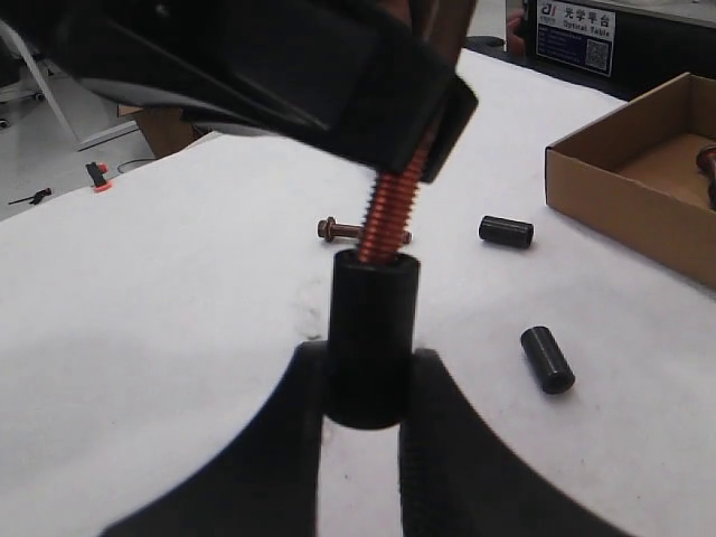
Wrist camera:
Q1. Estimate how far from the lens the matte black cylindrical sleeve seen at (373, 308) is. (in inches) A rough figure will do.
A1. 4 in

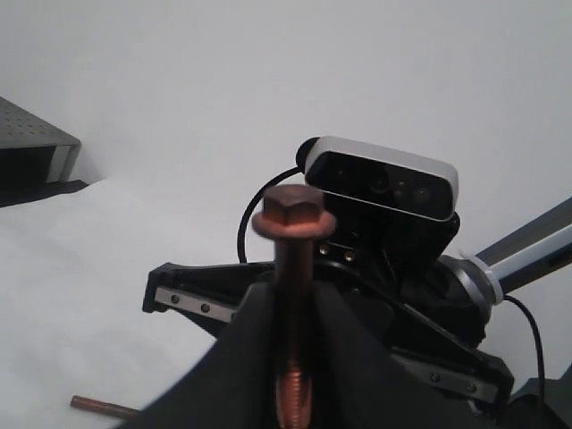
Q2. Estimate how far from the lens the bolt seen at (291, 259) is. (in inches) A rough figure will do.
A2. 4 in

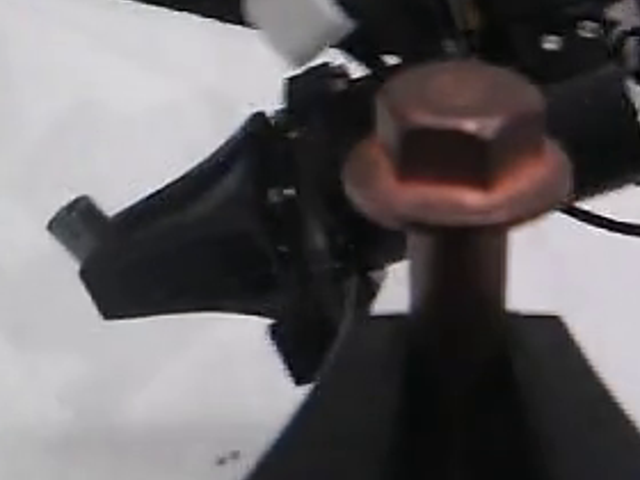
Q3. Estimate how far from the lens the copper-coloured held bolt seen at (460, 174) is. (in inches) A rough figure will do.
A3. 4 in

